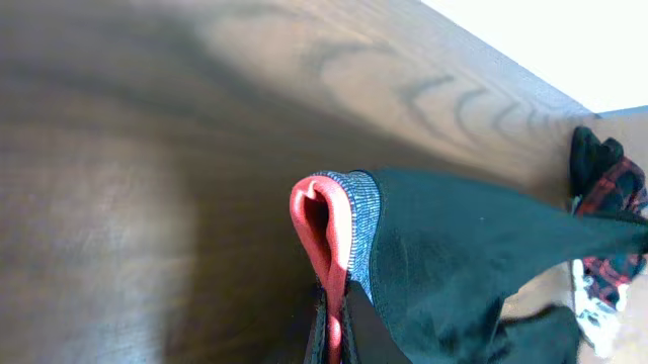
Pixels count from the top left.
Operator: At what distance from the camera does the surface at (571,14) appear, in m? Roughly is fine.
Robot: Depth: 0.38 m.
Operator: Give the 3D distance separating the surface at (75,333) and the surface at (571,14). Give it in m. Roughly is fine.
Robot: It comes to 0.53 m.
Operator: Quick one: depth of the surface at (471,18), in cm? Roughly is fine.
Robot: About 36 cm.
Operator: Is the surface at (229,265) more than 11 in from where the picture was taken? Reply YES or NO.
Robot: NO
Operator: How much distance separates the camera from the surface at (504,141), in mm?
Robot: About 443 mm.
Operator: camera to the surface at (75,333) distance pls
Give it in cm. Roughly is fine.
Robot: Around 13 cm.
